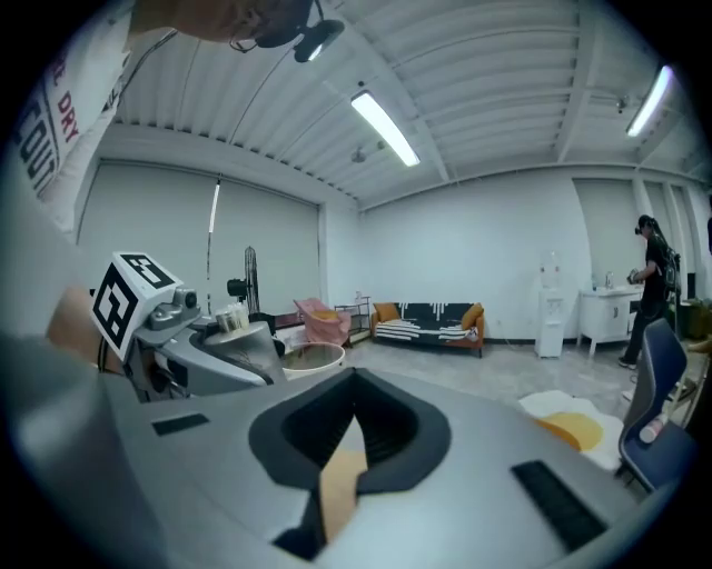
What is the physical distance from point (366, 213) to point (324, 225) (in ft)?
3.927

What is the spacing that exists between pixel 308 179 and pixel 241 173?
42.70 inches

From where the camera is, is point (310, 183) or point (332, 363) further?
point (310, 183)

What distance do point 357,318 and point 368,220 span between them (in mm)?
2144

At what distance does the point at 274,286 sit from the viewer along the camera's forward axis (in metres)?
2.342

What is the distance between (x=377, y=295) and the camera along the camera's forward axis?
347.4cm

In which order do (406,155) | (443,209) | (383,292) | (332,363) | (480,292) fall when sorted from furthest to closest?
(383,292)
(443,209)
(480,292)
(406,155)
(332,363)

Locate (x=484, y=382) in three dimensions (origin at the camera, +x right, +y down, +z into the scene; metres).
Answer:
(1.254, 0.981, 1.286)

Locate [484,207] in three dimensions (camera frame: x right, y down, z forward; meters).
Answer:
(2.055, -1.264, 2.204)

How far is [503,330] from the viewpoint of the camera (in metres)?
2.077

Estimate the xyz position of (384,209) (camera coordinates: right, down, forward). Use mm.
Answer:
(550, -1596, 3348)

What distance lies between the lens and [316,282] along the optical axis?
9.689ft

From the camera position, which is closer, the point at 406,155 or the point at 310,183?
the point at 406,155

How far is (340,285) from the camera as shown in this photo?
3105 mm

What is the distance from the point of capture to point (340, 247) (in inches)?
123.47

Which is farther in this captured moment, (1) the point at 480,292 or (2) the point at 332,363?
(1) the point at 480,292

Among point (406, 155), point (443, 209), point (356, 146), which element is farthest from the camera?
point (443, 209)

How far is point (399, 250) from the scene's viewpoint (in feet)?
10.403

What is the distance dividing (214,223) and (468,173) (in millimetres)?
3835

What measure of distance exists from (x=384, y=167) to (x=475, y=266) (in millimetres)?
2188

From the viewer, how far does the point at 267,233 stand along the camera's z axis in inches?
88.97

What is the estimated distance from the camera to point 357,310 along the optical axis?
334.5cm

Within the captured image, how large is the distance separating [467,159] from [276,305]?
378.7cm
